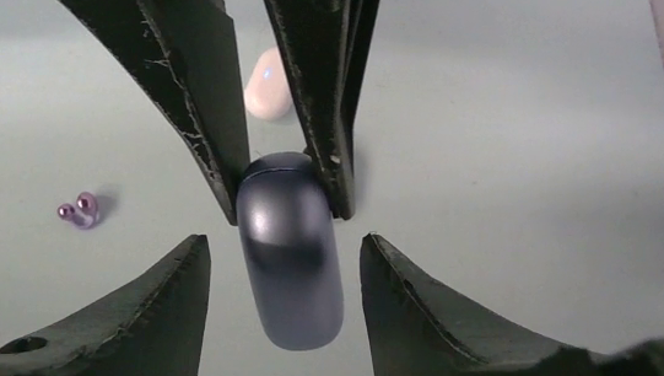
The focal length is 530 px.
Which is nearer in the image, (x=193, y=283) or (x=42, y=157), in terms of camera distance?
(x=193, y=283)

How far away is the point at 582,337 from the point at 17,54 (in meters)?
0.52

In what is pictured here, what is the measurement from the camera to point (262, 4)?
0.47 metres

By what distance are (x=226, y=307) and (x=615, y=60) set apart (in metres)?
0.44

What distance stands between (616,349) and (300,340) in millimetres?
394

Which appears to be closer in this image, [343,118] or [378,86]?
[343,118]

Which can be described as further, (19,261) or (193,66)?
(19,261)

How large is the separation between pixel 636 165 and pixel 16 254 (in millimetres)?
537

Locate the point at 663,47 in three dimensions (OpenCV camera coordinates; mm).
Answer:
(334, -143, 562)

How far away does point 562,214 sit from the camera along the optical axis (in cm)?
47.9

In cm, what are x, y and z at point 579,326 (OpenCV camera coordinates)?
(20.3, 11.4, 45.3)

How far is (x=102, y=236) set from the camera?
1.282 feet

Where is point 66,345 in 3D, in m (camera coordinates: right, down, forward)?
(-0.036, 0.021, 0.069)

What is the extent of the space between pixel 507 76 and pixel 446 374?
47.8 cm

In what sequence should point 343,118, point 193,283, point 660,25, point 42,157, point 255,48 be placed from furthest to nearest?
point 660,25, point 255,48, point 42,157, point 343,118, point 193,283

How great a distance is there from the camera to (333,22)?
114mm

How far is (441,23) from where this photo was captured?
1.671 feet

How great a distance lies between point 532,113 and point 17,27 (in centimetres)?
46.0

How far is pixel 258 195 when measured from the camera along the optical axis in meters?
0.14

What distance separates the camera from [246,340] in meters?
0.39

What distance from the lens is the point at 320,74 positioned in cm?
12.5

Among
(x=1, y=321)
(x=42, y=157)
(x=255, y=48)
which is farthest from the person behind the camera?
(x=255, y=48)

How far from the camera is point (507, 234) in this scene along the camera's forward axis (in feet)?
1.52
